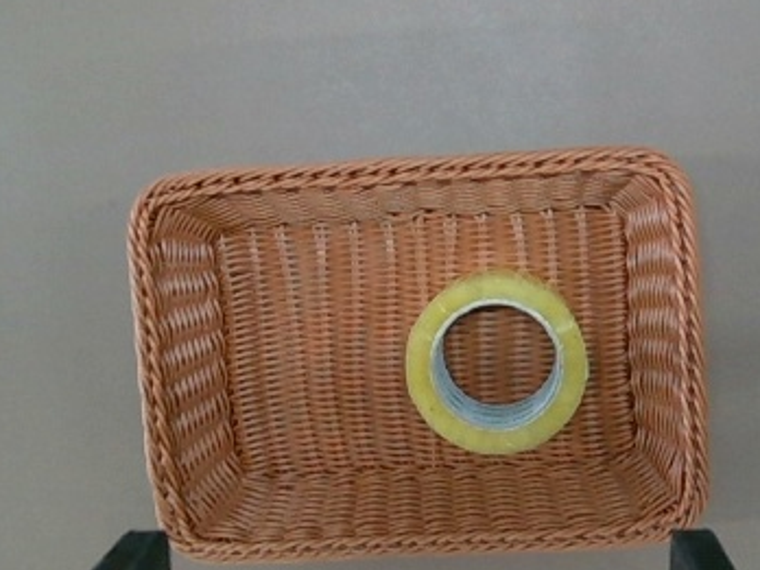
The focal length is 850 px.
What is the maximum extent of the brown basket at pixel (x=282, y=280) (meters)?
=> 0.338
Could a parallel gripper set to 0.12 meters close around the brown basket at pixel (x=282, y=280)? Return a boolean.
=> false
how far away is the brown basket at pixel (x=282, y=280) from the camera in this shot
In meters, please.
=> 0.567
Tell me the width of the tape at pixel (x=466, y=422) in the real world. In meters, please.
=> 0.109
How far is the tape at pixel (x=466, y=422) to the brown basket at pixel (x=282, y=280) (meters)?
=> 0.157
